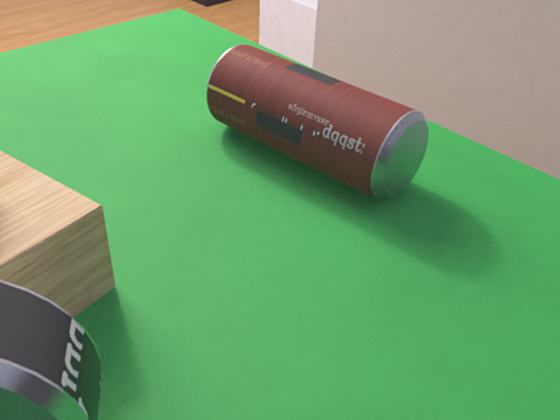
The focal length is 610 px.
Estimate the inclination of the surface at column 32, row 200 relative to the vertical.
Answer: 90 deg
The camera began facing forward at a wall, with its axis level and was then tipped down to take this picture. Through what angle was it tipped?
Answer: 37 deg
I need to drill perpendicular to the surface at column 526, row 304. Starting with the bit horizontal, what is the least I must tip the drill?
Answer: 90 deg
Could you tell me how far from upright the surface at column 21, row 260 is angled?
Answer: 1 deg
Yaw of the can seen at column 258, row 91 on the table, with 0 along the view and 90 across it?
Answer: 51 deg
